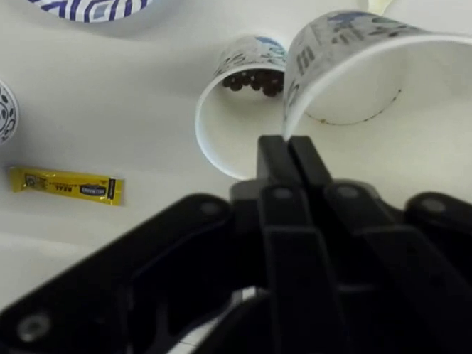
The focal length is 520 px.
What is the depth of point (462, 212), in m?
0.117
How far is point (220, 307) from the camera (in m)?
0.122
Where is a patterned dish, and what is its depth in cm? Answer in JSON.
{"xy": [84, 0], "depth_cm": 40.7}
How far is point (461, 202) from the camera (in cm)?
12.2
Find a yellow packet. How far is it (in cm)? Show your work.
Position in the image: (84, 186)
Endpoints: (9, 177), (122, 192)
Size in the image = √((122 − 9)² + (192 − 177)²) = 114 px
Real size ≈ 11.2 cm
Distance from the camera = focal length × real size / size in the image = 520 × 11.2 / 114 = 51.1 cm
